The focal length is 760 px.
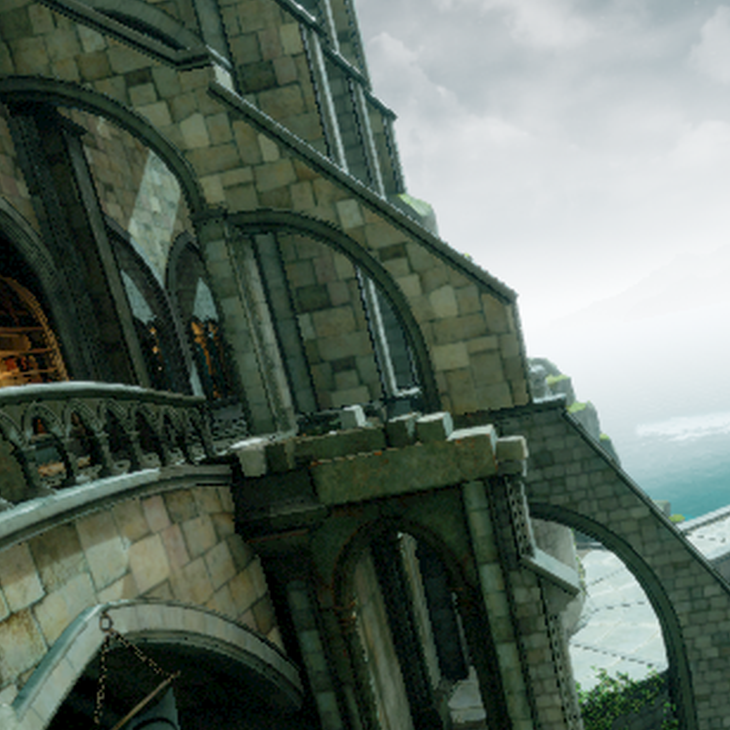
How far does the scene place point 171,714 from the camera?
9.95 metres

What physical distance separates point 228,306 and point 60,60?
5586 mm

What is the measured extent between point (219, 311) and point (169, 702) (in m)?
9.13

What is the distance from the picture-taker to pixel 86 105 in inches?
704

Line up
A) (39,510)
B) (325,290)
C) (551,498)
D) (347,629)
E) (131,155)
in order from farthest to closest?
1. (131,155)
2. (325,290)
3. (551,498)
4. (347,629)
5. (39,510)

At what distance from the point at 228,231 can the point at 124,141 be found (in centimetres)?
703

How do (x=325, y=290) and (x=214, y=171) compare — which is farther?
(x=325, y=290)

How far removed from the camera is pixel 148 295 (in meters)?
21.9

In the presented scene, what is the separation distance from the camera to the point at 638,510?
1541cm

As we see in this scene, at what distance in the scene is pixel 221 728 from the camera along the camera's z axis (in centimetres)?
1422

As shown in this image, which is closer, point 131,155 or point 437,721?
point 437,721

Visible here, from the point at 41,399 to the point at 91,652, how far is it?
9.99 ft

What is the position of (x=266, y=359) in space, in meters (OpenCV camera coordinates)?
(-1.97, 0.02, 17.32)

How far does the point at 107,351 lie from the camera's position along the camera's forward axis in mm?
18426

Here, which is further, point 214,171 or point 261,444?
point 214,171

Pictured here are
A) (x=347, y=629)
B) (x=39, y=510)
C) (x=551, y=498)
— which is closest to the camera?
(x=39, y=510)

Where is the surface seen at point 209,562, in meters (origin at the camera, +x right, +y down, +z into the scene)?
(-2.34, 3.14, 12.14)

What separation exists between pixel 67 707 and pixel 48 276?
29.1ft

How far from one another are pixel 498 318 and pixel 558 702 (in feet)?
25.6

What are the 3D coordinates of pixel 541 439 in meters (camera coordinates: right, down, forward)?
(3.79, 1.61, 15.86)

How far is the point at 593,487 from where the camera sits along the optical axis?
51.3 ft

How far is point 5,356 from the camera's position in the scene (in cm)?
2188

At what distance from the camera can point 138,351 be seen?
1860 centimetres
